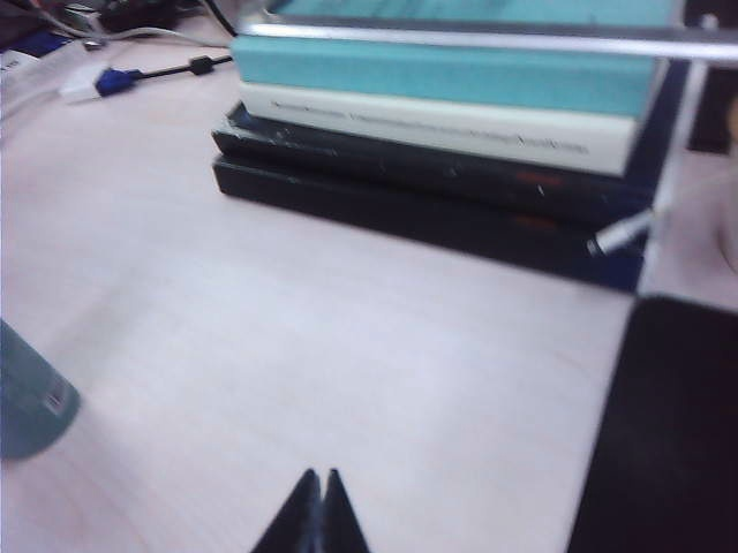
The surface at [624, 203] lies at a distance from the surface at [709, 495] of about 131 mm.
The depth of the surface at [709, 495] is 200 mm.
The surface at [564, 303] lies at roughly 278 mm from the camera.
Of the surface at [624, 203] and the surface at [82, 150], the one with the larger depth is the surface at [82, 150].
In camera coordinates, the surface at [479, 172] has a depth of 289 mm.
